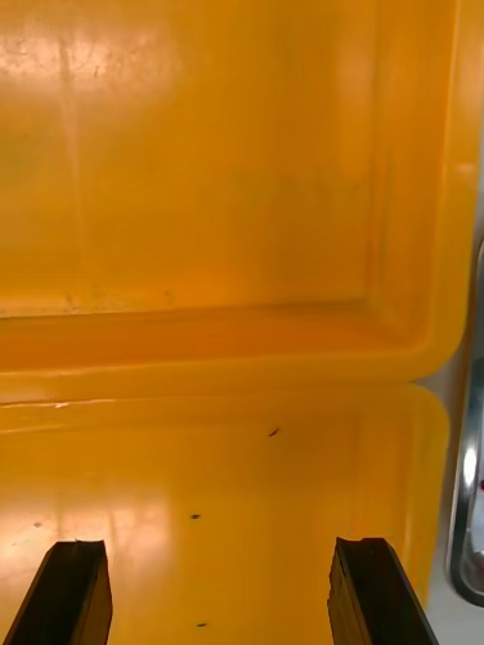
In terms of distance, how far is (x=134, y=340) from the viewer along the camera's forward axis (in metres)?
0.239

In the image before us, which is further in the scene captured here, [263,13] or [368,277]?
[368,277]

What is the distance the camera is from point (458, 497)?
29.2cm

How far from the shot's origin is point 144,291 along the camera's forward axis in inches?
10.48

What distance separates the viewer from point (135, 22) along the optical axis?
23.0 centimetres

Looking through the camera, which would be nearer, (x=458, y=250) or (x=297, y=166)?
(x=458, y=250)

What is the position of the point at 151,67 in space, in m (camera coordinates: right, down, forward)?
(-0.043, -0.121, 0.236)

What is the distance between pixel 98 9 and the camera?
0.226 meters

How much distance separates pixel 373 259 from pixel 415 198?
51 mm

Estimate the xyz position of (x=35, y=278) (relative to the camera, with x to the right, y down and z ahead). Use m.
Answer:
(-0.107, -0.023, 0.258)

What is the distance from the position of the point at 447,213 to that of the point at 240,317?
11.3 centimetres

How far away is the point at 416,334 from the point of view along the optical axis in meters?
0.226

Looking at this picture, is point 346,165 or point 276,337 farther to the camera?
point 346,165

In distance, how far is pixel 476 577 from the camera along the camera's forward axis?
32.0 cm

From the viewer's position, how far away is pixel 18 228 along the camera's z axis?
0.819 feet

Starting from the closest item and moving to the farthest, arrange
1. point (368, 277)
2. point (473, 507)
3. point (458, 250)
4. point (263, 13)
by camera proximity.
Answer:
1. point (458, 250)
2. point (263, 13)
3. point (368, 277)
4. point (473, 507)

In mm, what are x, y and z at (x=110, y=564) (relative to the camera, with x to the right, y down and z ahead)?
(-82, 151, 312)

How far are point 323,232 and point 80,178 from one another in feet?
0.417

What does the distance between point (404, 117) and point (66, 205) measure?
16.8cm

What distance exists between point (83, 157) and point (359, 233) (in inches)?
5.78

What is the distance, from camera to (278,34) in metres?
0.238

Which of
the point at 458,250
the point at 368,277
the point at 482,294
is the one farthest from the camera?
the point at 368,277

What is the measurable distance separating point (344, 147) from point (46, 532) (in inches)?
10.90
